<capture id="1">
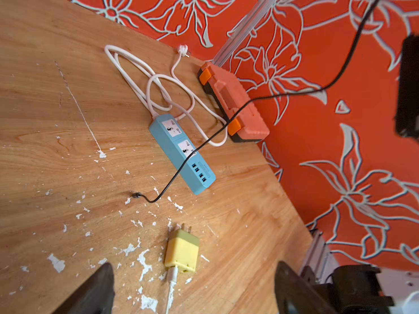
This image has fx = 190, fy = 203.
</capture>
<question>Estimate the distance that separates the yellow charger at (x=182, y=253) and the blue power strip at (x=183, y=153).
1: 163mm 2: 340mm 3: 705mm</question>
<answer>1</answer>
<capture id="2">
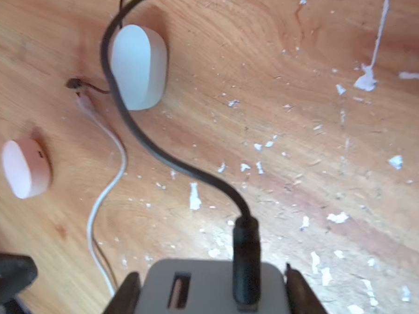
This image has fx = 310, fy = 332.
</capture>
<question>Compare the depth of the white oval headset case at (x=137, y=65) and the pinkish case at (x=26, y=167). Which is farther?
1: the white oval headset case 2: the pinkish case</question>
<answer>2</answer>
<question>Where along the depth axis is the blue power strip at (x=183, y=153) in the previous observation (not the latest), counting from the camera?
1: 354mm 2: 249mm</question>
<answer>1</answer>
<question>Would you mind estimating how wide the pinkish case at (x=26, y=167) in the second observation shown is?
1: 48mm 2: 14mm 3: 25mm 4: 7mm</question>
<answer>1</answer>
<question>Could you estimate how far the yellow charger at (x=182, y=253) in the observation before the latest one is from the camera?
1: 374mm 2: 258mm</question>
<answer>2</answer>
